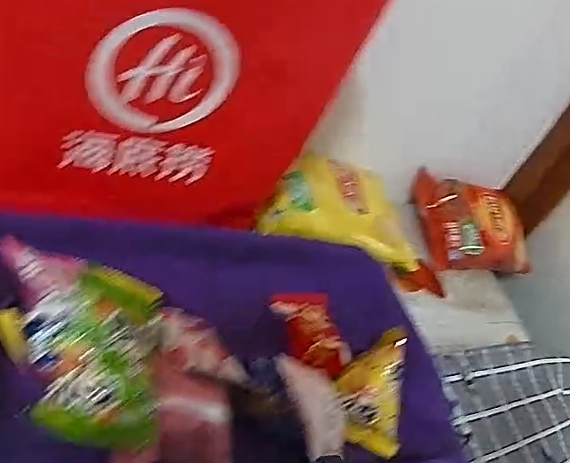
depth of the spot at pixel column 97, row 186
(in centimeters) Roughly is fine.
approx. 35 cm

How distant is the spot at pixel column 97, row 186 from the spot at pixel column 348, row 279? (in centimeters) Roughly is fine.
approx. 22 cm

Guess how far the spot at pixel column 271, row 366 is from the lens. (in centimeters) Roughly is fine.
approx. 36 cm

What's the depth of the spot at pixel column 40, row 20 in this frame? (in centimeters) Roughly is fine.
approx. 25 cm

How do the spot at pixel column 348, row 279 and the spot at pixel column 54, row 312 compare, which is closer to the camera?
the spot at pixel column 54, row 312

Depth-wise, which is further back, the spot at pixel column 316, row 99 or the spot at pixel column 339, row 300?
the spot at pixel column 339, row 300

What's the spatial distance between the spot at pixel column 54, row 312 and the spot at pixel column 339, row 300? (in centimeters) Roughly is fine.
approx. 26 cm

